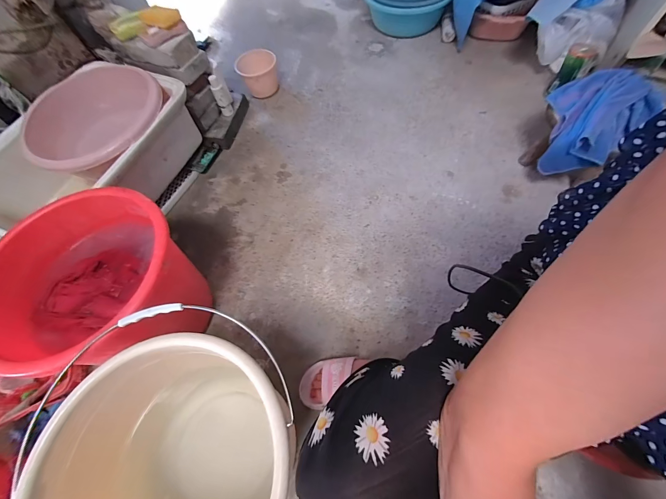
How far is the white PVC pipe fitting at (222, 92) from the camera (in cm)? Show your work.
Edges: (212, 74), (231, 116)
Physical size ≈ 15.7 cm
Apparent size = √((231 - 212)² + (116 - 74)²) = 46 px
Focal length ≈ 290 px
Distance from the camera = focal length · physical size / apparent size = 290 · 15.7 / 46 = 99.0 cm
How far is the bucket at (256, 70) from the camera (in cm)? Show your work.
Edges: (258, 48), (258, 98)
Physical size ≈ 19.2 cm
Apparent size = 98 - 48 = 50 px
Distance from the camera = focal length · physical size / apparent size = 290 · 19.2 / 50 = 111.4 cm
